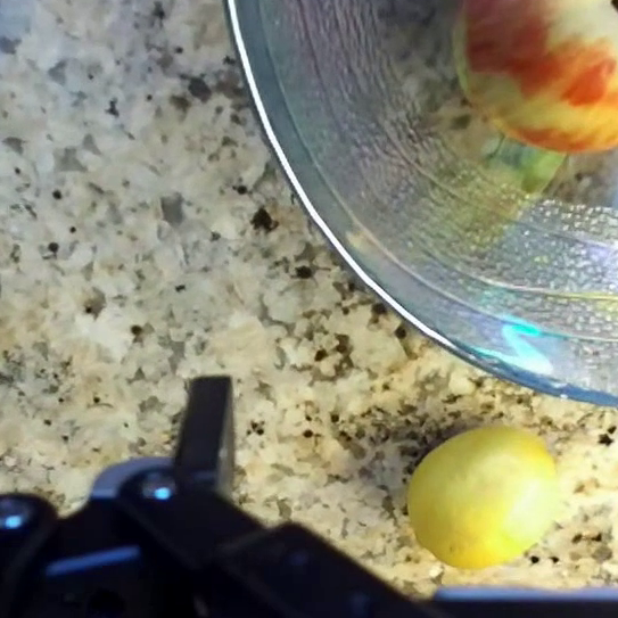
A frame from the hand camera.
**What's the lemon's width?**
About 6.8cm.

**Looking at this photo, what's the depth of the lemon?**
Close to 34.9cm.

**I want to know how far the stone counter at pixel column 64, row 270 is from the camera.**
The stone counter sits about 34.4cm away.

